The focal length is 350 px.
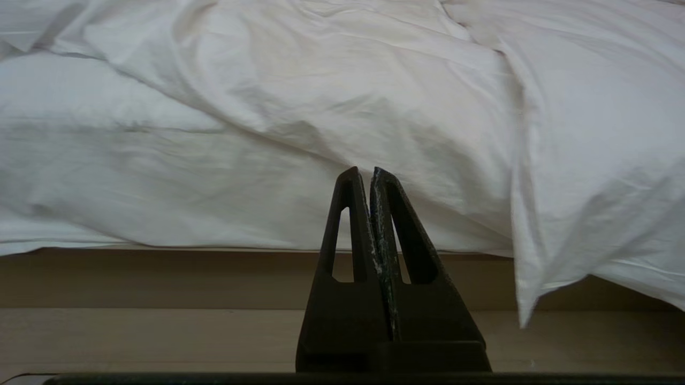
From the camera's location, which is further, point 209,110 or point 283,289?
point 283,289

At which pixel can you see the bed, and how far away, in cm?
[161,277], 73.1 cm

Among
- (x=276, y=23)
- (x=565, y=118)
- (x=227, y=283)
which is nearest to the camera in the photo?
(x=565, y=118)

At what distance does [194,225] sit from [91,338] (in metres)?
0.46

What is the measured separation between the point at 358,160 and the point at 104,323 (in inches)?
28.86

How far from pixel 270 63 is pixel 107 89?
0.766 feet

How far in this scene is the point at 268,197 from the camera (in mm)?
532

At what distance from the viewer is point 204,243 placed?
0.57m

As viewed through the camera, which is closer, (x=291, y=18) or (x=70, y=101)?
(x=70, y=101)

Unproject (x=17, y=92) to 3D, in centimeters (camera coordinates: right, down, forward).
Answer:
(-44.8, -13.9, 47.4)

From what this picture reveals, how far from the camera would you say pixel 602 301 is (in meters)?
0.85

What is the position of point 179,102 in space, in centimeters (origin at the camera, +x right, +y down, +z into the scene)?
(-23.0, -12.8, 48.2)

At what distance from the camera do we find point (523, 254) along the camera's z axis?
1.354 feet

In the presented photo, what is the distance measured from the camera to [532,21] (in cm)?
55.2

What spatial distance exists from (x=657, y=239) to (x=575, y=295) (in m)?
0.47

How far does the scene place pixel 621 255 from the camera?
0.44 meters

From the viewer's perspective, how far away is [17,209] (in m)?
0.54

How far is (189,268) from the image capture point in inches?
27.49
